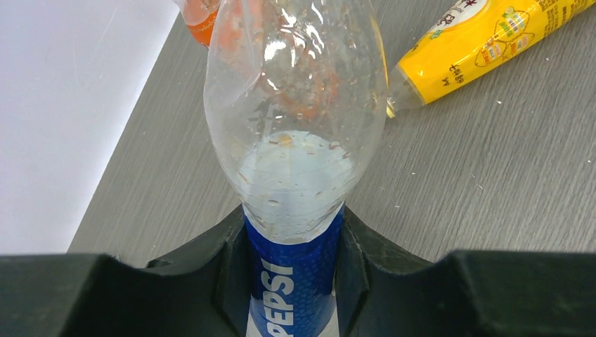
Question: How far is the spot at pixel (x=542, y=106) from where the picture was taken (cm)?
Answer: 24.7 centimeters or so.

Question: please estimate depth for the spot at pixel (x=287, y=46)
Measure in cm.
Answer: It's 7.4 centimeters away.

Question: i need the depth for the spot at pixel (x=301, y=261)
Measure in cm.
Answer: Its depth is about 10.1 centimeters.

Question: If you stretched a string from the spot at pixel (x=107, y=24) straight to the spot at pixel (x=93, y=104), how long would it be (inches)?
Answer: About 5.6 inches apart.

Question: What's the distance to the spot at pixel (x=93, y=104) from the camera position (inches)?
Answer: Depth: 21.5 inches.

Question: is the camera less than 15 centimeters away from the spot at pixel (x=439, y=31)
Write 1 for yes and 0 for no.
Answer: 0

